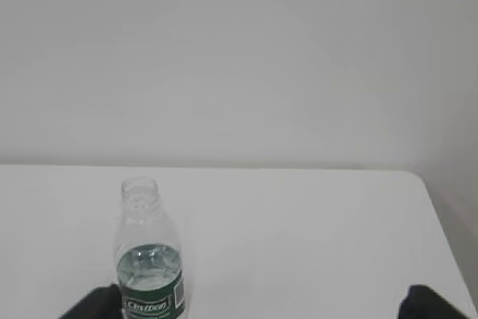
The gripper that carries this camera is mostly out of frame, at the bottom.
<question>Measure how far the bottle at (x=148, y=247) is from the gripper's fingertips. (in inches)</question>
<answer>~13.4in</answer>
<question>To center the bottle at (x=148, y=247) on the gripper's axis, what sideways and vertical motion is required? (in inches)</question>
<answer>3.4in to the left, then 6.0in down</answer>
